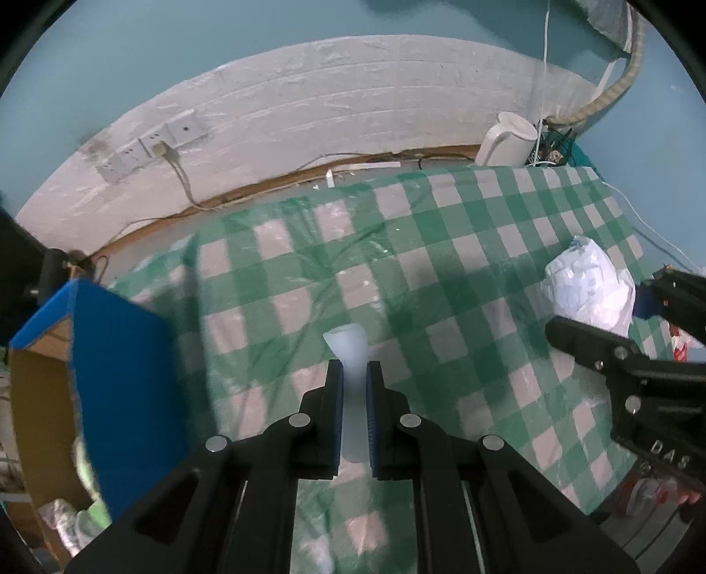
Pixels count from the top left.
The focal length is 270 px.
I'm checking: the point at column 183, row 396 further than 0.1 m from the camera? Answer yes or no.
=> yes
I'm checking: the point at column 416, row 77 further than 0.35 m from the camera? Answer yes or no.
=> yes
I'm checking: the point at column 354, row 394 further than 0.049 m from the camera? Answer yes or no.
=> yes
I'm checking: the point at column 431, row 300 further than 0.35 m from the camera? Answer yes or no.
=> no
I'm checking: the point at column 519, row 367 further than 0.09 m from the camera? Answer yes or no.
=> yes
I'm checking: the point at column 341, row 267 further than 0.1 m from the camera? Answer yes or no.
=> yes
